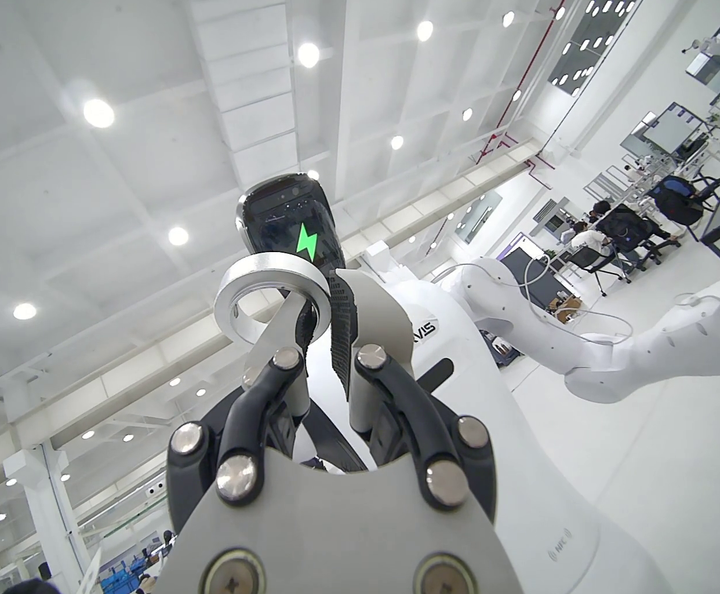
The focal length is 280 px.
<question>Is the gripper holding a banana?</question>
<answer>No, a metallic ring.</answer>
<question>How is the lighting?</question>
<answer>The space is brightly lit by many round ceiling lights.</answer>
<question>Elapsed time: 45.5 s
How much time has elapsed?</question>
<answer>45.5 s</answer>
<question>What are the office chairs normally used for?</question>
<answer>Sitting on</answer>
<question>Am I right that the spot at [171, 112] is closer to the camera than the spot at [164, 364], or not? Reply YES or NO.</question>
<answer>YES</answer>
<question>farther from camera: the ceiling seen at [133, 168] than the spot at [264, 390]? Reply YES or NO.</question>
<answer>YES</answer>
